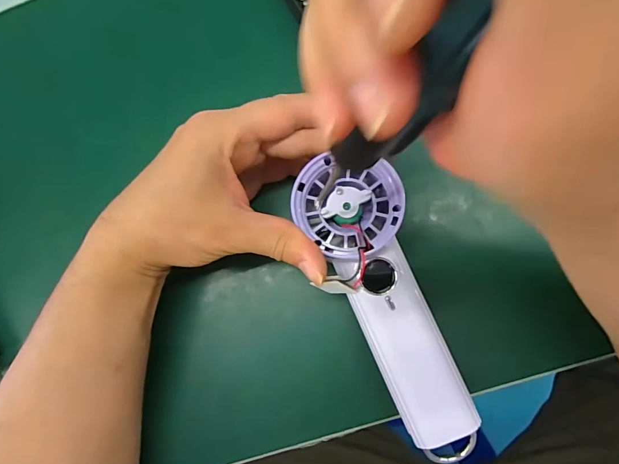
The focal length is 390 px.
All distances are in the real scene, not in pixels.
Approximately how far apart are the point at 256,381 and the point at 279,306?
56 millimetres

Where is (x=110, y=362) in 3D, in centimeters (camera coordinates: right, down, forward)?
(-11.5, 7.5, 21.8)

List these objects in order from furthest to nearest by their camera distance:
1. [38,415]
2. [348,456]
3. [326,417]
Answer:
[348,456] > [326,417] > [38,415]

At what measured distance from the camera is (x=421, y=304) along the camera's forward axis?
227mm

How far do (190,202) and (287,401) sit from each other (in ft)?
0.506

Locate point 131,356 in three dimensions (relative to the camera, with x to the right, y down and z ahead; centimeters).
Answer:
(-10.8, 7.6, 23.1)

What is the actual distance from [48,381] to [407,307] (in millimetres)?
202

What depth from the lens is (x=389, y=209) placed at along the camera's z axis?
227 millimetres

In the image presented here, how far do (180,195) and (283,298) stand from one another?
11.0cm

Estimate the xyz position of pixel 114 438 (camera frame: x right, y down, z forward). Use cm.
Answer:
(-11.8, 12.5, 22.6)

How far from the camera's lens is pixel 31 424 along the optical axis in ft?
0.654

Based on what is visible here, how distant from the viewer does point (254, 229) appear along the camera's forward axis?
21.2 cm

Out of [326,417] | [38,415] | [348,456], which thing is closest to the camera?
[38,415]

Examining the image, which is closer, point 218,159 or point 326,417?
point 218,159

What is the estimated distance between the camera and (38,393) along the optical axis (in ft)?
0.658

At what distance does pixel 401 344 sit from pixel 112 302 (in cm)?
16.5

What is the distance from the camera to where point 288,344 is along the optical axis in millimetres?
271

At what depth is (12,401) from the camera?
0.665 ft

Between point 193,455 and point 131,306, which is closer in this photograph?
point 131,306

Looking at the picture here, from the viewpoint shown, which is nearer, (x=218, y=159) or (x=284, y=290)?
(x=218, y=159)

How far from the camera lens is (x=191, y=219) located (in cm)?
20.4

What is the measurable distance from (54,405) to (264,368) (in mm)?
127

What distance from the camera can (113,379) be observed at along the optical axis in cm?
22.0
